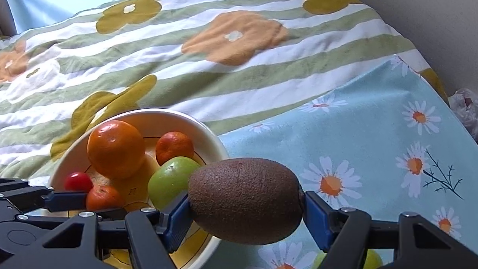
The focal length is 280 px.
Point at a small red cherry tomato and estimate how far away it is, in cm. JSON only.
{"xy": [78, 182], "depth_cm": 24.4}
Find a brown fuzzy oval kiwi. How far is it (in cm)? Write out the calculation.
Pixel: (247, 201)
Edges: (189, 201), (302, 201)
Span in pixels = 302 - 189 = 113 px
Physical span ≈ 5.1 cm
Depth = focal length × physical span / span in pixels = 280 × 5.1 / 113 = 12.6 cm
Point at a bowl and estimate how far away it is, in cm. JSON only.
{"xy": [152, 122], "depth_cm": 29.3}
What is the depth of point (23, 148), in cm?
57.7
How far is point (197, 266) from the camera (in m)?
0.187
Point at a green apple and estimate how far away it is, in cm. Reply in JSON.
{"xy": [171, 179], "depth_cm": 21.7}
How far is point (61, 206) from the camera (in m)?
0.203
